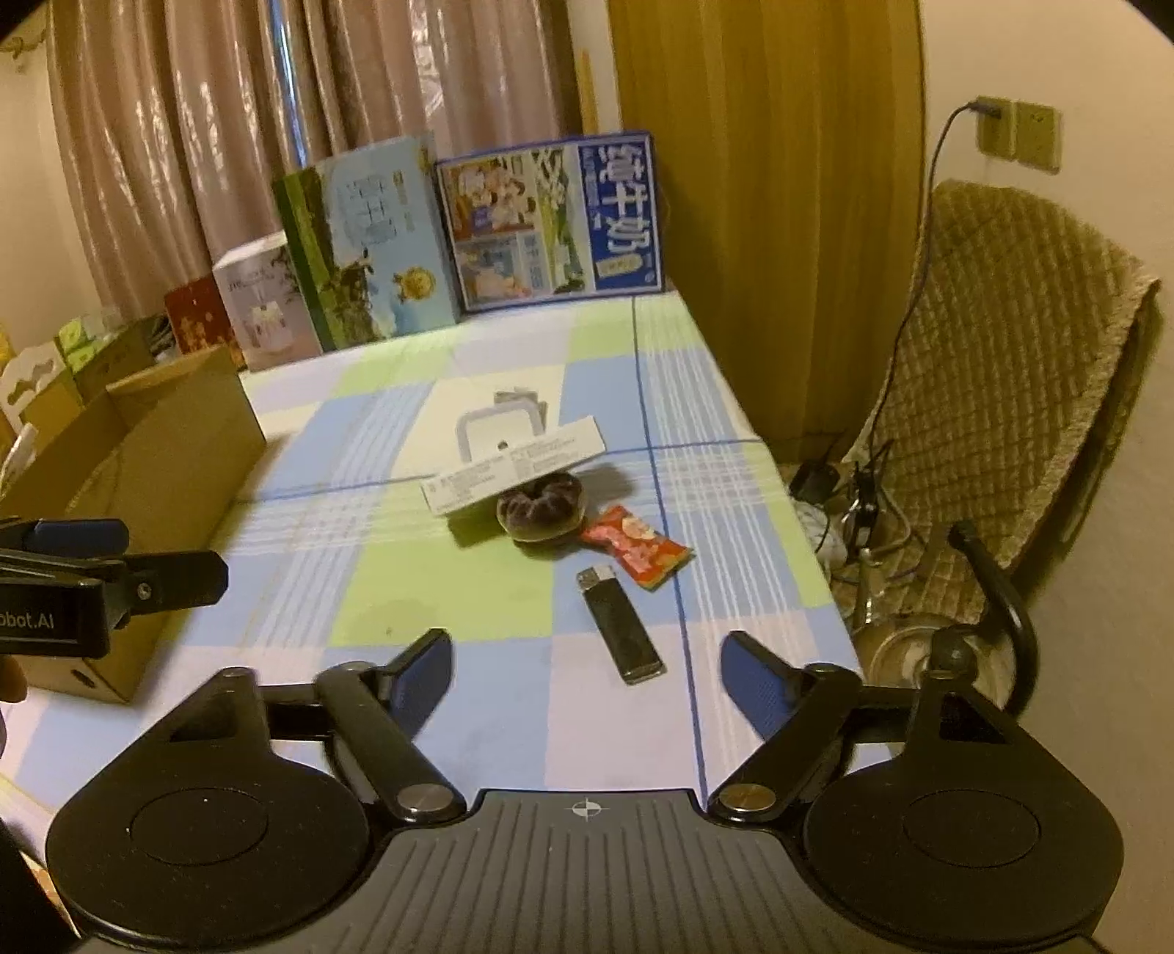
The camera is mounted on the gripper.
Give me a length estimate for the red snack packet. (in mm) No need to be exact. 61 mm
How far off is the cardboard box @ <161, 452> from the red snack packet @ <642, 551> in mm? No need to be exact. 397 mm
